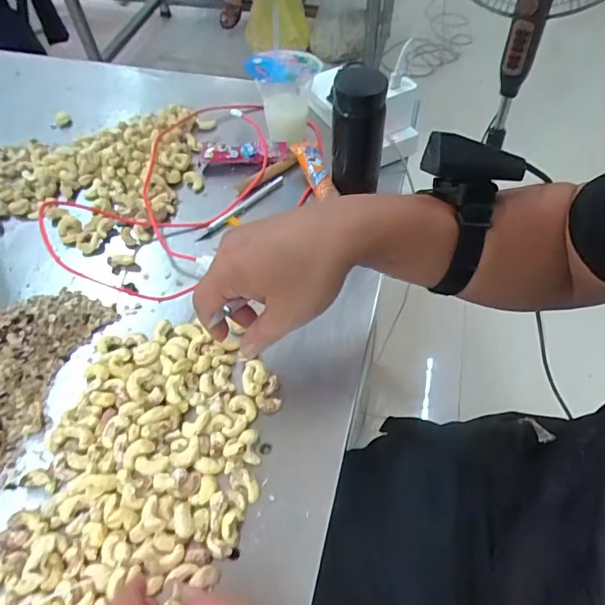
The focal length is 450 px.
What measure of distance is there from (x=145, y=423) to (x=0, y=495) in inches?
5.06

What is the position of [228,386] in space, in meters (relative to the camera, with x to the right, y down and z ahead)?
(-0.067, 0.076, 0.409)

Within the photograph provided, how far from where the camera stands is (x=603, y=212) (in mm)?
317

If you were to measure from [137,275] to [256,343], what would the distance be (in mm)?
218

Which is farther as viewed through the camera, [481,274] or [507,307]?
[507,307]

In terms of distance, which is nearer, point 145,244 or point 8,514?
point 8,514

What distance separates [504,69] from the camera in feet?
3.44

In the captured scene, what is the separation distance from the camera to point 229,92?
0.76 meters

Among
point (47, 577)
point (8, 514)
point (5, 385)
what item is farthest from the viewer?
point (5, 385)

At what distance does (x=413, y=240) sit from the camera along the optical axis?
12.82 inches

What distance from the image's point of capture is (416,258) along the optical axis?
335mm

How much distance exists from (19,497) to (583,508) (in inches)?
16.31

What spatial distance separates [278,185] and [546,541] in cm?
46.3

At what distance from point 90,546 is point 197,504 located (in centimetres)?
8.2

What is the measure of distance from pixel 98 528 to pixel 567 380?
540 mm

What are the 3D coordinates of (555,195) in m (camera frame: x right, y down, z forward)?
(0.203, -0.085, 0.363)

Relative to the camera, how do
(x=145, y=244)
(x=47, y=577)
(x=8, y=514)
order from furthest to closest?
(x=145, y=244) → (x=8, y=514) → (x=47, y=577)

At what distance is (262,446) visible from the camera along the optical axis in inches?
15.25

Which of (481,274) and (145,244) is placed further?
(145,244)

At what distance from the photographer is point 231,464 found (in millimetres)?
367

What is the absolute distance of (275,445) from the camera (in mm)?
385

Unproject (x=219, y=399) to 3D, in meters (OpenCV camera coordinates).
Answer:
(-0.072, 0.085, 0.394)

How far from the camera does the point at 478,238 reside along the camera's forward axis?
33.7 centimetres
